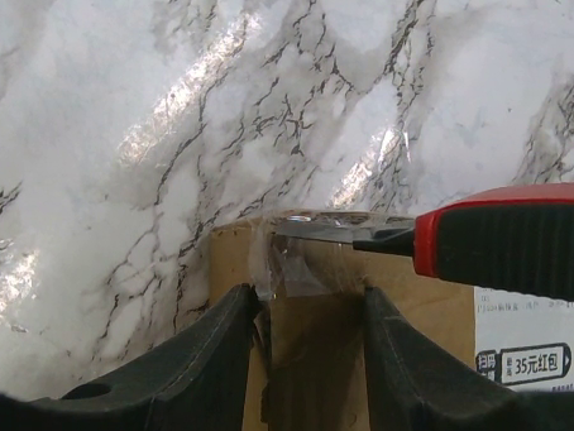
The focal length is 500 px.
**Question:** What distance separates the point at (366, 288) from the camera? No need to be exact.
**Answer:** Around 0.14 m.

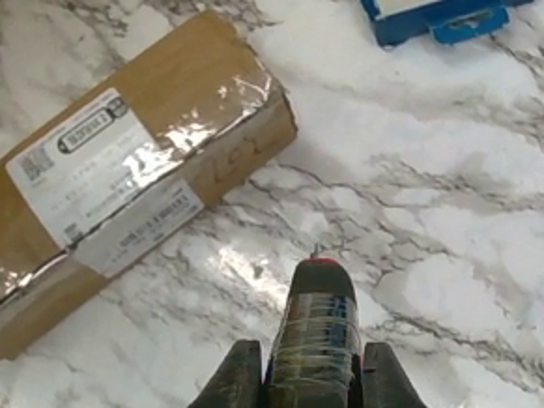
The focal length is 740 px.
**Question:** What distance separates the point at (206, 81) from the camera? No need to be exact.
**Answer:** Around 0.43 m.

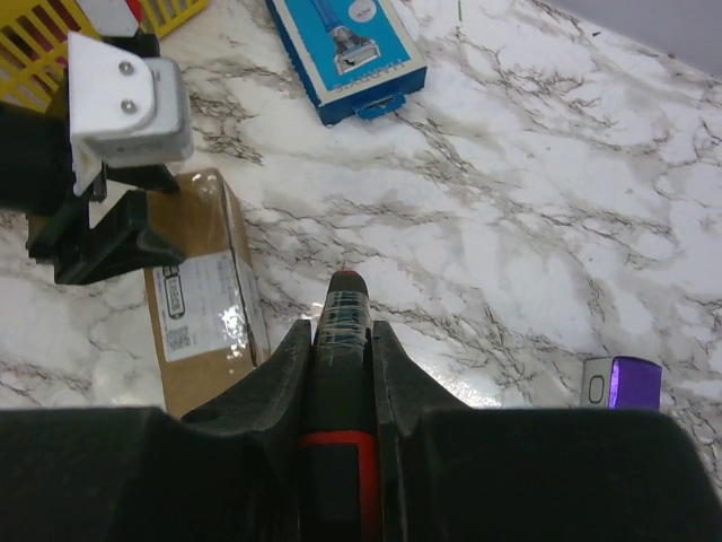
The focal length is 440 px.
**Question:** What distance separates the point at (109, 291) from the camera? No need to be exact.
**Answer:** Around 0.42 m.

